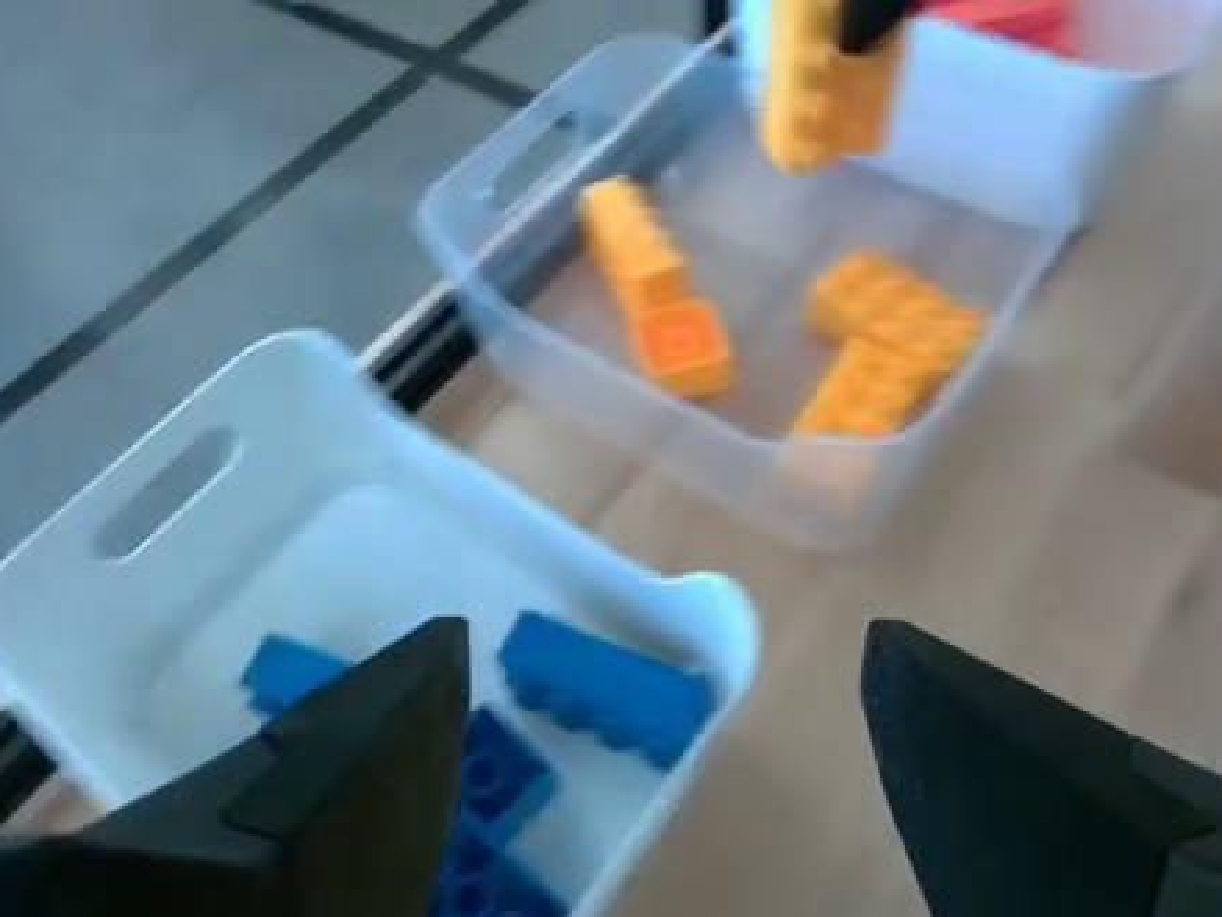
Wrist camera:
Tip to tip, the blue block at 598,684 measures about 6 cm.
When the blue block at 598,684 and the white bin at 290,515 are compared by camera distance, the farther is the white bin.
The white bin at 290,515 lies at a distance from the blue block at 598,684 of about 15 cm.
